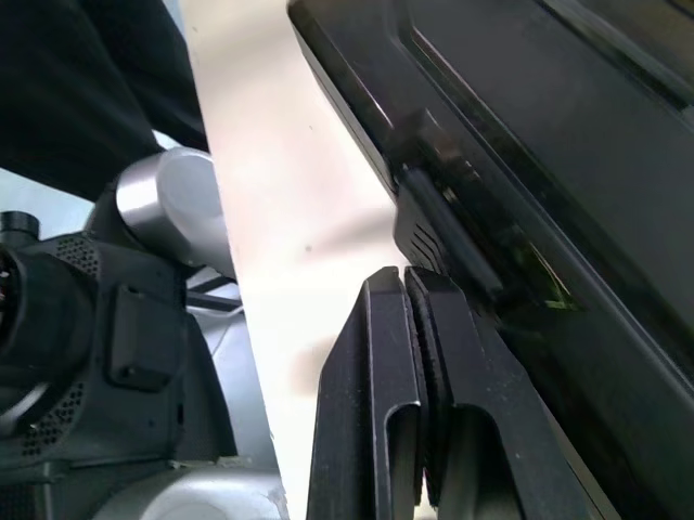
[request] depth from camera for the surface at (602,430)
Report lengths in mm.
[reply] 67
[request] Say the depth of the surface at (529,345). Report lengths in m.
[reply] 0.075
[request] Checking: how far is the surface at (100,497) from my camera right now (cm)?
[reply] 24.4
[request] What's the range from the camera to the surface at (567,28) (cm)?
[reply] 9.3
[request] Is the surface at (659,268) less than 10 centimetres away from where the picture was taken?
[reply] yes
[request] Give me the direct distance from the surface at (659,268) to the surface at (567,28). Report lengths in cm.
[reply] 5.7
